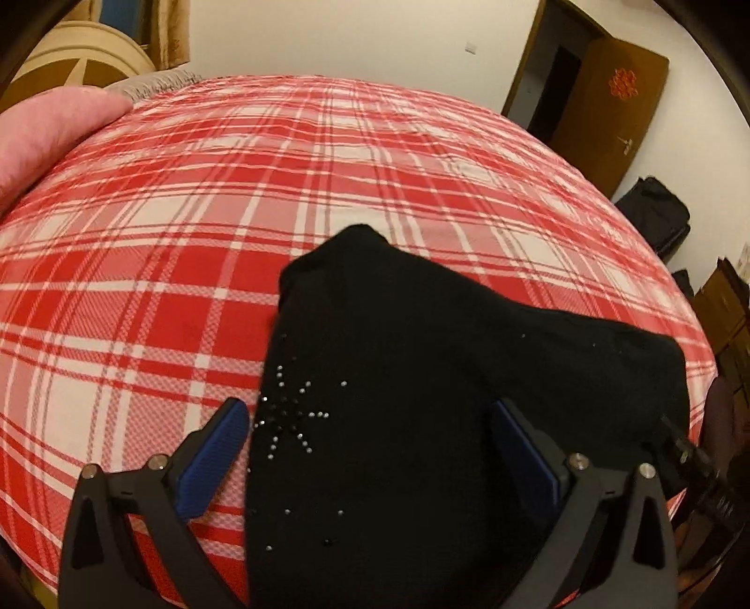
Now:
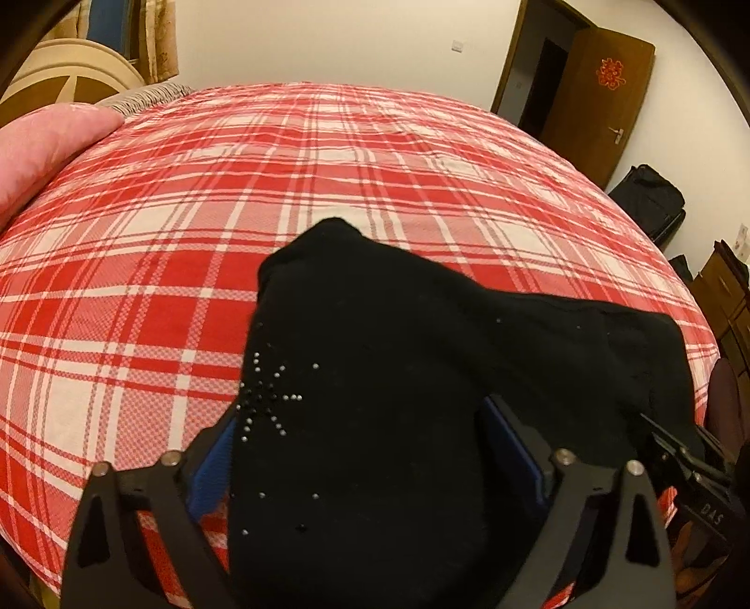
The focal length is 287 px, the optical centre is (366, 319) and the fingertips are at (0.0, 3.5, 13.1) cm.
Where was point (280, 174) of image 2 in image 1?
[295, 169]
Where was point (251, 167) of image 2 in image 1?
[266, 161]
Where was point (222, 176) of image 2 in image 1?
[236, 169]
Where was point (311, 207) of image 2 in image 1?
[329, 206]
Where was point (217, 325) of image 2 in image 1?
[233, 329]
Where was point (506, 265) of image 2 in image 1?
[522, 277]
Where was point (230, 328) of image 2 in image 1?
[246, 333]
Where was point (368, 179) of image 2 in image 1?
[385, 180]
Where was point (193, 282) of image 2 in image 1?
[207, 281]
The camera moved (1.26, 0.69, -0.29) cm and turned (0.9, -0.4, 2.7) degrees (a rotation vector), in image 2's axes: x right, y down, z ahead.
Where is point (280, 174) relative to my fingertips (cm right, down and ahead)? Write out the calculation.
Match in image 1: (295, 169)
Lens distortion: too large to triangulate
Depth by eye: about 25.7 cm
Right of the camera: about -8.8 cm
Down from the camera: about -14.9 cm
From the fingertips = (right, down, depth) - fingertips = (-8.8, -14.9, 25.7) - (0.0, 3.5, 13.1) = (-8.8, -18.4, 12.6) cm
Would closing now pinch that exact spot? no
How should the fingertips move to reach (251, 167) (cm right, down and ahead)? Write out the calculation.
Match in image 1: (266, 161)
Lens distortion: too large to triangulate
Depth by eye: about 26.0 cm
Right of the camera: about -12.3 cm
Down from the camera: about -16.3 cm
From the fingertips = (right, down, depth) - fingertips = (-12.3, -16.3, 26.0) - (0.0, 3.5, 13.1) = (-12.3, -19.8, 12.9) cm
Would closing now pinch that exact spot? no
